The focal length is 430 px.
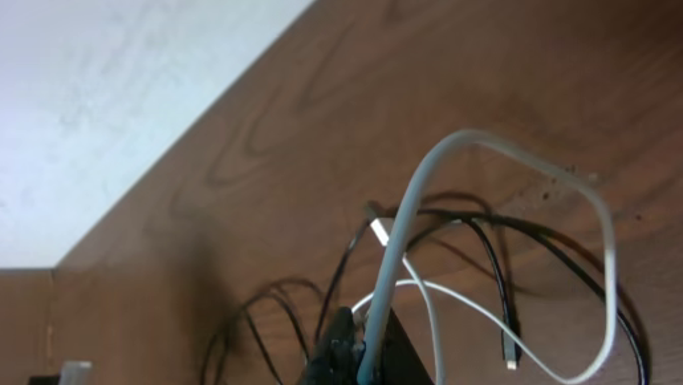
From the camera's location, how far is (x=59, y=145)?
2.043 ft

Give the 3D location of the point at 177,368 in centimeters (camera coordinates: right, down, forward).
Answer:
(-22.6, 24.2, 59.8)

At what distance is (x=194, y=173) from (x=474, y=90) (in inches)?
17.05

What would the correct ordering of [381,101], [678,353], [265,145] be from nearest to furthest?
[678,353]
[381,101]
[265,145]

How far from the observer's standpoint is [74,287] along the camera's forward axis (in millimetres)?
929

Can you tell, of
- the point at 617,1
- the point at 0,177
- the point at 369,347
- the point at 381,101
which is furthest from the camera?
the point at 0,177

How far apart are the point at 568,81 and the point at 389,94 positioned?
0.154 metres

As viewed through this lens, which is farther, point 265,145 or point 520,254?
point 265,145

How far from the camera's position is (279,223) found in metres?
0.481

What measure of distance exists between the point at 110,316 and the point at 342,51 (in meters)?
0.647

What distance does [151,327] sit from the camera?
0.664 meters

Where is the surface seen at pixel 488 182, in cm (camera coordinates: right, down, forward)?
(11.0, -0.8, 31.8)

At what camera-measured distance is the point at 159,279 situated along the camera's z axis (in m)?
0.661

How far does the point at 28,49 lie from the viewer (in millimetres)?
461

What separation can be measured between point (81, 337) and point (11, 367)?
0.718 feet

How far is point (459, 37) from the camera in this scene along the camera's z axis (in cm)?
34.9

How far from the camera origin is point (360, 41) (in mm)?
427

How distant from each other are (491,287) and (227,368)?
13.83 inches

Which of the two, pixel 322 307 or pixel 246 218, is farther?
pixel 246 218

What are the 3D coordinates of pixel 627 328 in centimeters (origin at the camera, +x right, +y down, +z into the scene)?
(16.8, 8.0, 24.7)

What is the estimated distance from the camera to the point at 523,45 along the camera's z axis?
0.311m

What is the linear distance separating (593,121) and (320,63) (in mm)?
283

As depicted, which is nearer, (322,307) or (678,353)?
(678,353)
